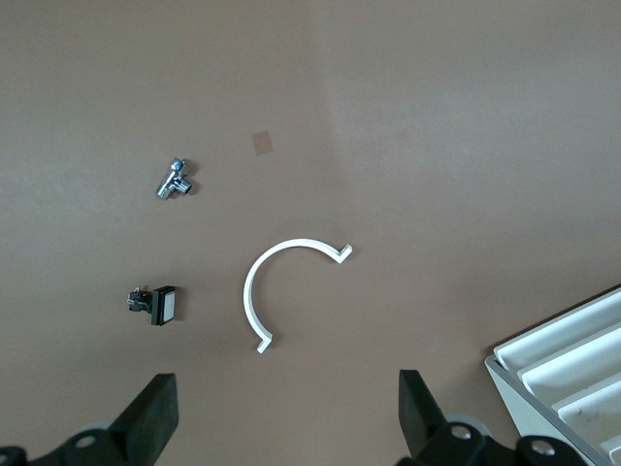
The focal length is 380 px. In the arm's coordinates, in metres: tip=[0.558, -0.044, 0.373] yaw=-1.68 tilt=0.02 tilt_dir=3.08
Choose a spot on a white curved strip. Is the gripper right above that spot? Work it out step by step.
White curved strip: pixel (340, 256)
Spot straight below the gripper: (306, 251)
Gap right in the image ≈ 0.047 m
Gap up in the image ≈ -0.004 m
Image right, in the arm's axes = (cos(yaw), sin(yaw)) = (cos(-1.68), sin(-1.68)) = (-0.109, -0.994)
Image up, in the arm's axes = (-sin(yaw), cos(yaw)) = (0.994, -0.109)
Move = gap right × image right + gap up × image up = 0.047 × (-0.109, -0.994) + (-0.004) × (0.994, -0.109) = (-0.009, -0.046) m
Goal = tip + move = (0.558, -0.044) + (-0.009, -0.046) = (0.549, -0.090) m
Distance to move = √((-0.009)² + (-0.046)²) = 0.047 m
Lined up (within 0.02 m)? 0.047 ≥ 0.02, so no
